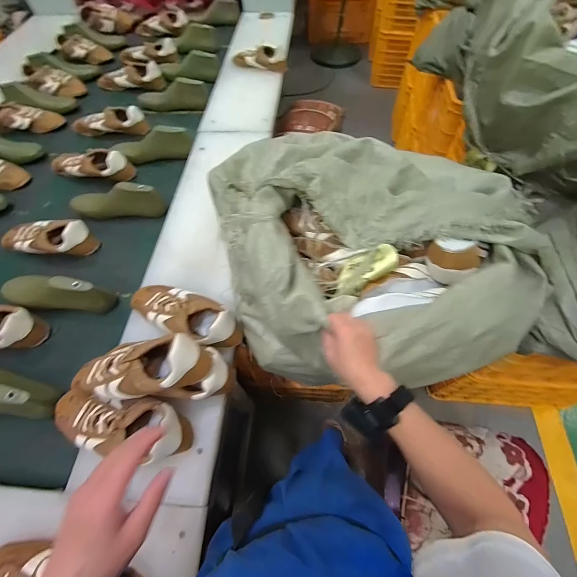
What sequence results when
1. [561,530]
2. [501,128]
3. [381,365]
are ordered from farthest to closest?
[561,530], [501,128], [381,365]

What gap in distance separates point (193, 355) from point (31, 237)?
0.639 m

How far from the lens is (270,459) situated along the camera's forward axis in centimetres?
121.7

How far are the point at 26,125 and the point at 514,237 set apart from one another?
1.547 meters

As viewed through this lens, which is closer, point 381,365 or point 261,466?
point 381,365

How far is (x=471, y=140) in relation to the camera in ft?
2.835

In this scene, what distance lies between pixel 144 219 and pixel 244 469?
952mm

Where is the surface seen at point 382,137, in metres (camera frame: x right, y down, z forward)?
(0.731, -1.169, 2.337)

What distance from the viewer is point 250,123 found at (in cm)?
108.1

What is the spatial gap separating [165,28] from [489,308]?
6.114ft

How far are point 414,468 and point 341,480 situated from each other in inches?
6.84

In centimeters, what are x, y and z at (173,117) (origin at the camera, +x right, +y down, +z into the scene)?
(-43.2, -64.6, 115.4)

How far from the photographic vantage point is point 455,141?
1.134 meters

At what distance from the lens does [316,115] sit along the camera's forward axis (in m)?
1.285

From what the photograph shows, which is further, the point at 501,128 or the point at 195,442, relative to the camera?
the point at 501,128

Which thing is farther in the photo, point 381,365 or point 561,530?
point 561,530

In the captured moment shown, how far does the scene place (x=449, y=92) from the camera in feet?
3.846

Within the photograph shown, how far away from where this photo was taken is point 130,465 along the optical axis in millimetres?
265

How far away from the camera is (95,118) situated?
3.550 ft

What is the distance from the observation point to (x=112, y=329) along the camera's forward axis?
67.4 centimetres

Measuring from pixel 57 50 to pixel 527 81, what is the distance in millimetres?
1848

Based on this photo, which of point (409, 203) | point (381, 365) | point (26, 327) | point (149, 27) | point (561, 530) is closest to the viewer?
point (381, 365)

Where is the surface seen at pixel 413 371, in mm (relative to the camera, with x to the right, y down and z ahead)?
(206, 137, 489)
